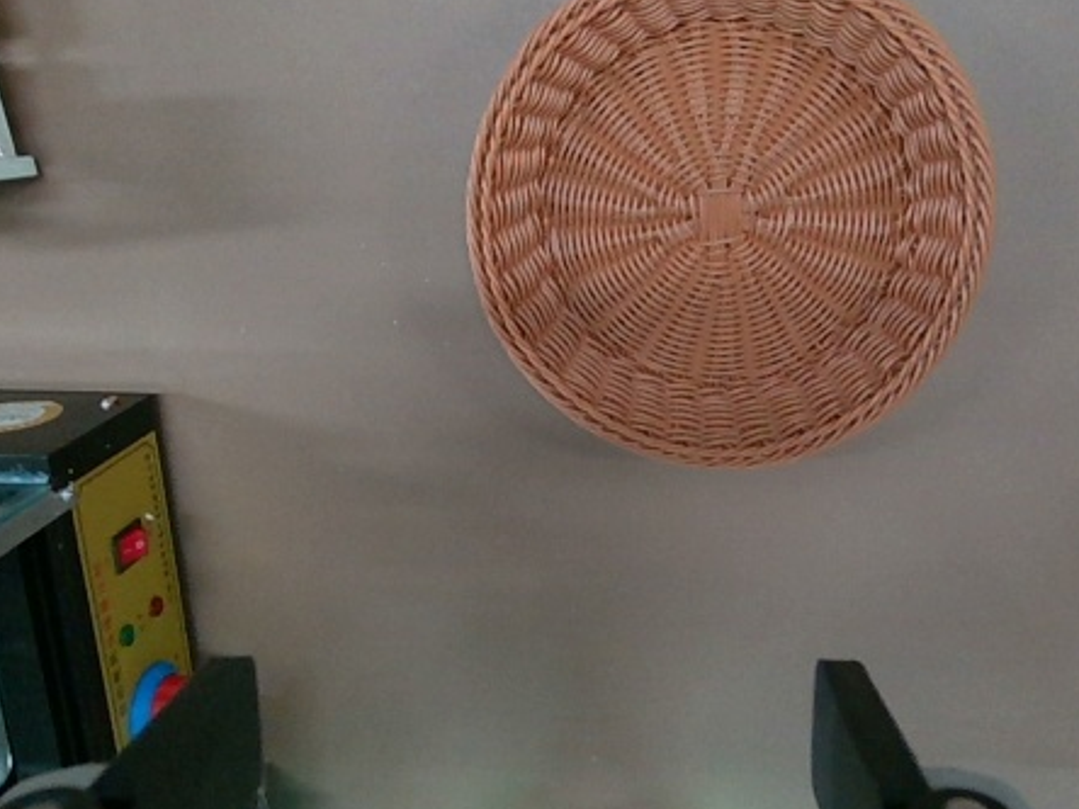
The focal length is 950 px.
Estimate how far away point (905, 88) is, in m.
0.515
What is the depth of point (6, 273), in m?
0.623
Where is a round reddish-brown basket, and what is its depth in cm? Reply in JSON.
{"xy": [730, 195], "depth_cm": 56.1}
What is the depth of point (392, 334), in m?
0.616
